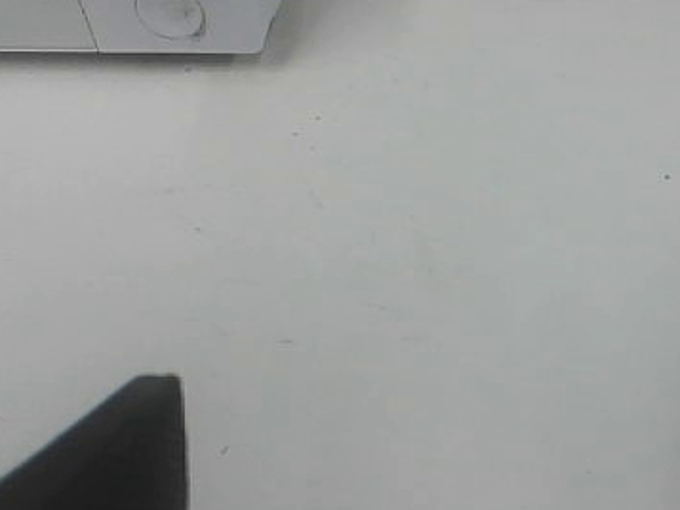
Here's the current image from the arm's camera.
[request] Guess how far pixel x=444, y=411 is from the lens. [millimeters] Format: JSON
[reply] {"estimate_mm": 405}
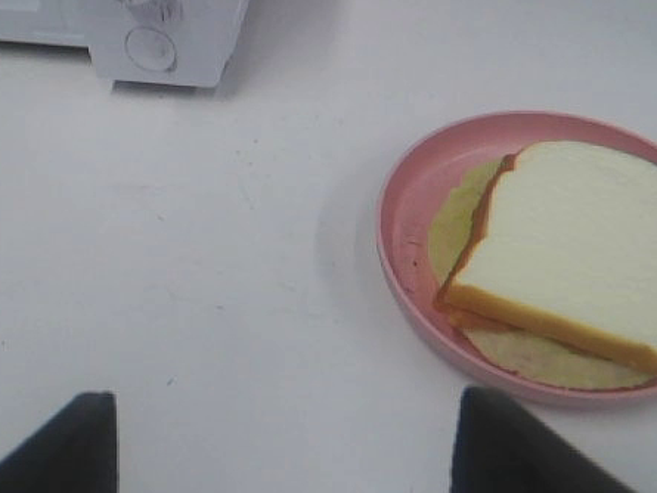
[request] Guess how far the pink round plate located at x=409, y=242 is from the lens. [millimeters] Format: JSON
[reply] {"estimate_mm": 466}
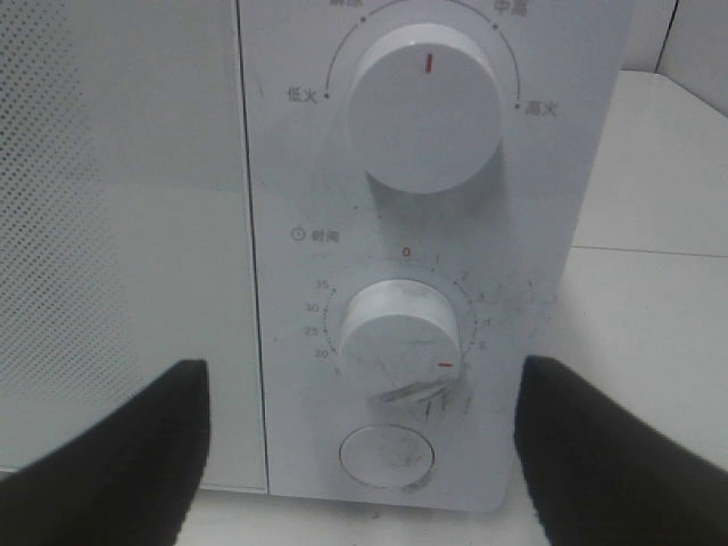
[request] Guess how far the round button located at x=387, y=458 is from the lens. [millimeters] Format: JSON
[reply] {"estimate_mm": 218}
